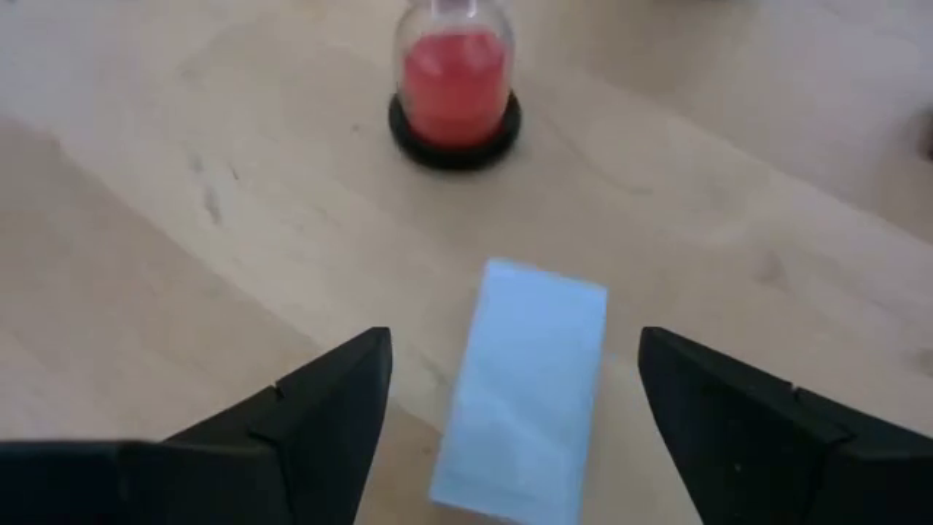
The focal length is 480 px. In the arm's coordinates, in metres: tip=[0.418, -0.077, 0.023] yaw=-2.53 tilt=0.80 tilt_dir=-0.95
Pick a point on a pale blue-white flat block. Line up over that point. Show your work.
Pale blue-white flat block: pixel (526, 387)
Spot straight below the gripper: (509, 360)
Error right in the picture ≈ 0.005 m
Error up in the picture ≈ -0.007 m
Picture right, in the arm's axes = (cos(yaw), sin(yaw)) = (cos(-2.53), sin(-2.53)) = (-0.819, -0.574)
Picture up, in the arm's axes = (-sin(yaw), cos(yaw)) = (0.574, -0.819)
Move = error right · picture right + error up · picture up = 0.005 · (-0.819, -0.574) + (-0.007) · (0.574, -0.819) = (-0.008, 0.003) m
Goal = tip + move = (0.418, -0.077) + (-0.008, 0.003) = (0.410, -0.074) m
Distance to move = √((-0.008)² + 0.003²) = 0.009 m
Lined up before the move (within 0.02 m)? 0.009 < 0.02, so yes
